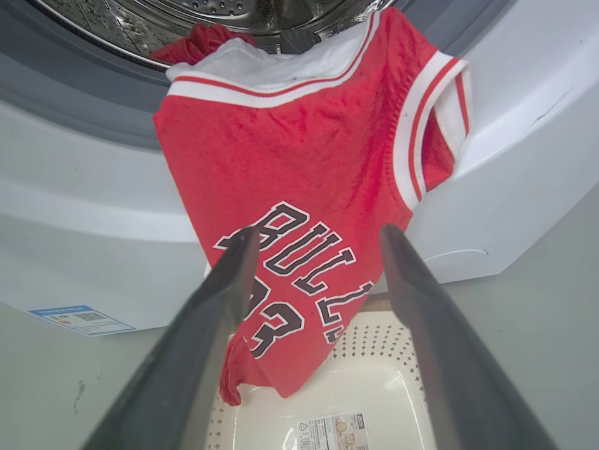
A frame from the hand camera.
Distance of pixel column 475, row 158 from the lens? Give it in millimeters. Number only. 219
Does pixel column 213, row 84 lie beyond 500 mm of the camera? No
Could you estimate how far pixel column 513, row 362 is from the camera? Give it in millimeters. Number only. 394
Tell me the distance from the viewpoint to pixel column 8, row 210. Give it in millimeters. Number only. 228
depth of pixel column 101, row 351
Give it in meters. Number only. 0.468
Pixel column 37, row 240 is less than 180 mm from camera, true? No
